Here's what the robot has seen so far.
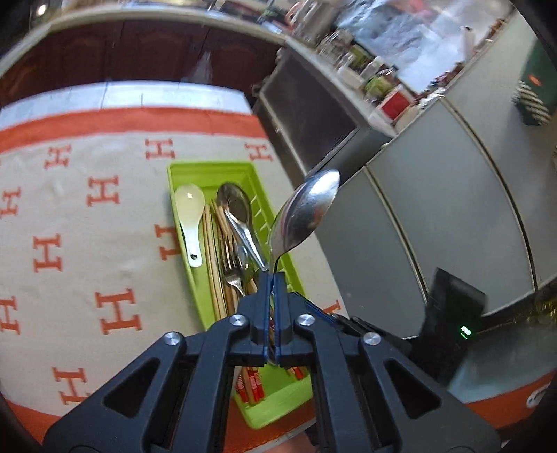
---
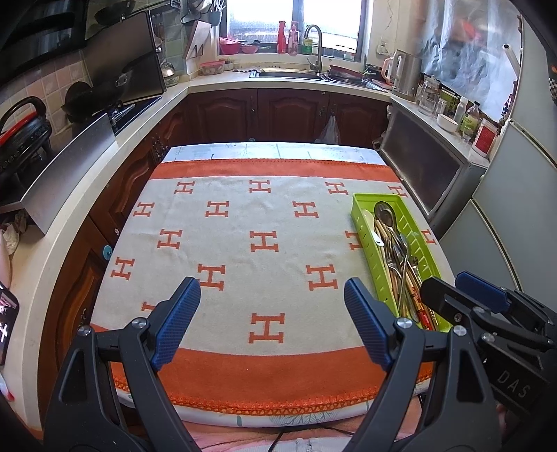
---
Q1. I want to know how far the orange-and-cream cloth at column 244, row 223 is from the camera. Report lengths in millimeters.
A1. 395 millimetres.

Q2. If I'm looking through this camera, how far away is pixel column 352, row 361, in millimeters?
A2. 230 millimetres.

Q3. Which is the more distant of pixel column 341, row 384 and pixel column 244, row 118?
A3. Pixel column 244, row 118.

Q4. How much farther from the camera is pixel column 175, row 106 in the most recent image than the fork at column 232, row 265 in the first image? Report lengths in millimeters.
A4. 519 millimetres.

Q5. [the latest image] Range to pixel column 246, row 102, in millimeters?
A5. 938 millimetres.

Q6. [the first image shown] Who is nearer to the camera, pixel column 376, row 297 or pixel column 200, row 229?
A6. Pixel column 200, row 229.

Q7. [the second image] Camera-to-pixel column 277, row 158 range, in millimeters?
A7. 550 millimetres.

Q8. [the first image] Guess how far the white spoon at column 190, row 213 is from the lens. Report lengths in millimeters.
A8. 245 millimetres.

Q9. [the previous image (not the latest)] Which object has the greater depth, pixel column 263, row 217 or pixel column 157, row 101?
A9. Pixel column 157, row 101.

